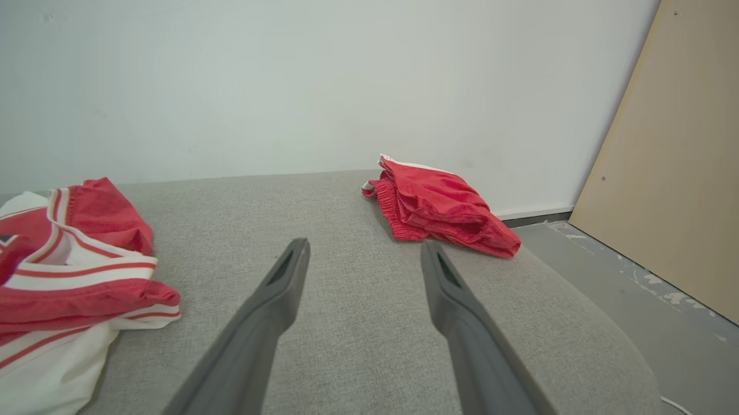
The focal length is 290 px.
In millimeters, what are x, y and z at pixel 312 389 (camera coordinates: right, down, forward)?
(-36, 118, 182)

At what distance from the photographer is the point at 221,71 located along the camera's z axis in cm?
56.6

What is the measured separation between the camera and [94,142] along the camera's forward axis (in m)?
0.56

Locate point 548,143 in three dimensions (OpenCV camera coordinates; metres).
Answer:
(0.573, -0.203, 0.895)

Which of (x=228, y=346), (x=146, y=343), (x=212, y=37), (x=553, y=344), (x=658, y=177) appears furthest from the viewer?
(x=658, y=177)

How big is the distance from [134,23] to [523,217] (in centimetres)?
117.9

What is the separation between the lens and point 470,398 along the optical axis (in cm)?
6.3

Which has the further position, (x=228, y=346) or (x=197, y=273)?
(x=197, y=273)

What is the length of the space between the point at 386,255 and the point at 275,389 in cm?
15.7

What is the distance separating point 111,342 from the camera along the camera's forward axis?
180 mm

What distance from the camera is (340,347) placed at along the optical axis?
0.21m

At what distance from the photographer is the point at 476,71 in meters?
0.72

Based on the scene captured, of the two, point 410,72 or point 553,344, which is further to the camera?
point 410,72

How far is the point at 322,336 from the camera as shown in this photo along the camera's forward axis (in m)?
0.21

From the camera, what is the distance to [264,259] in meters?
0.27

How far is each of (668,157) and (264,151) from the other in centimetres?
111.7

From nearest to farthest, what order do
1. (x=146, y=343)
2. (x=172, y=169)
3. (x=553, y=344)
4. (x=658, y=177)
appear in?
(x=146, y=343) < (x=553, y=344) < (x=172, y=169) < (x=658, y=177)

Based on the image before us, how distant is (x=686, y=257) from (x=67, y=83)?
5.042 ft

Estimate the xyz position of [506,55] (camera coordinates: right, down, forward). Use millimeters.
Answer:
(352, -390, 719)

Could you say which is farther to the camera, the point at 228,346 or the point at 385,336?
the point at 385,336

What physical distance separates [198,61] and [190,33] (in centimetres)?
4.9

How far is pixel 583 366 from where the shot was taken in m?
0.22

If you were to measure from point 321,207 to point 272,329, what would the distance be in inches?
11.62
